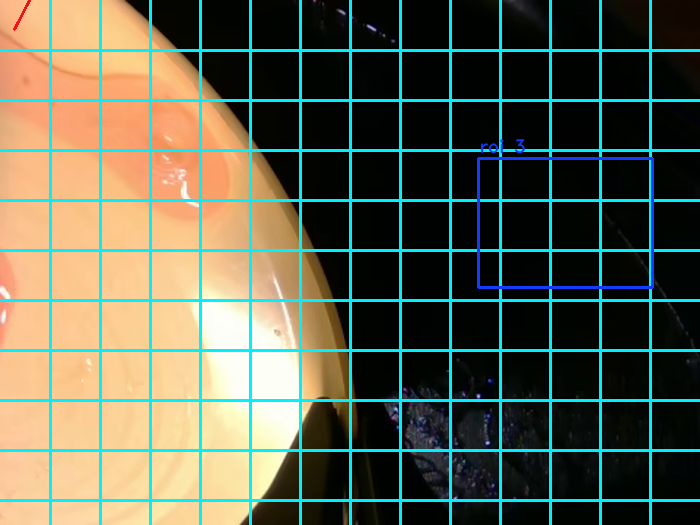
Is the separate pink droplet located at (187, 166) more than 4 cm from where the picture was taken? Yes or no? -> yes
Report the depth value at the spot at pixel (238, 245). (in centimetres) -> 9
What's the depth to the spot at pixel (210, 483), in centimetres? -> 11
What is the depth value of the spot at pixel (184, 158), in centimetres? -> 9
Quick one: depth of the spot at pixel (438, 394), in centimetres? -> 11
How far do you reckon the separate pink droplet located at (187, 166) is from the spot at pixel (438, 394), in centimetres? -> 7
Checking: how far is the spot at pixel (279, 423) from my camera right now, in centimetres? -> 10
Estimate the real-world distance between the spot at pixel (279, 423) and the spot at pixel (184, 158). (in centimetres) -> 6
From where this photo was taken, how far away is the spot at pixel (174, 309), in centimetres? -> 10
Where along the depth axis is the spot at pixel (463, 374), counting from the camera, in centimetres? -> 10
